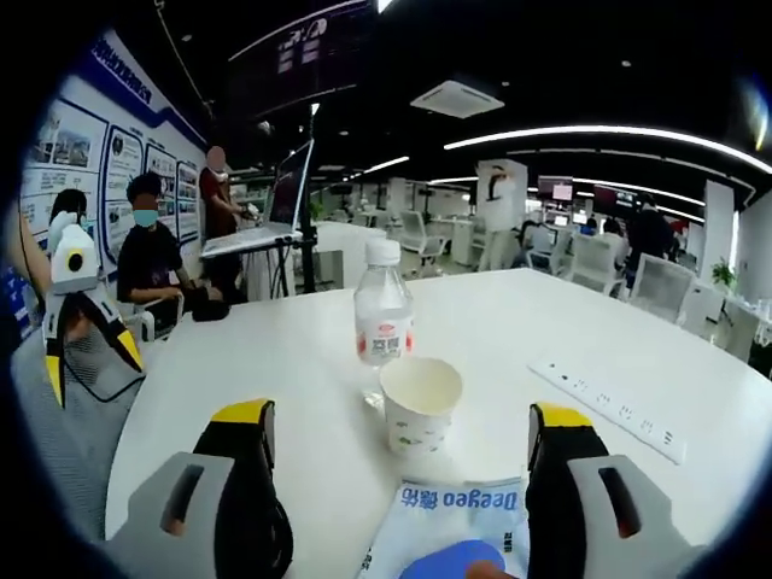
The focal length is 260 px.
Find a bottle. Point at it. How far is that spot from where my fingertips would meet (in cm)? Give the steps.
Where the fingertips would meet: pixel (419, 398), depth ≈ 12.8 cm
Bottle: pixel (381, 296), depth ≈ 22.8 cm
Forward = object depth - fingertip depth = 22.8 - 12.8 = 10.0 cm
Right of the fingertips ≈ -2.6 cm
Down from the fingertips ≈ -5.4 cm
Distance = sqrt(forward^2 + right^2 + down^2) = sqrt(10.0^2 + (-2.6)^2 + (-5.4)^2) = 11.7 cm
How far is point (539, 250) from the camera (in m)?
2.757
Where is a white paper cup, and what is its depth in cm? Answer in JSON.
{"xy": [422, 386], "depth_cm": 19.5}
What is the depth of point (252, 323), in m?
0.442
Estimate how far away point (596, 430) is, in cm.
19.7
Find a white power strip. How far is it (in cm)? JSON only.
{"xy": [604, 401], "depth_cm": 23.8}
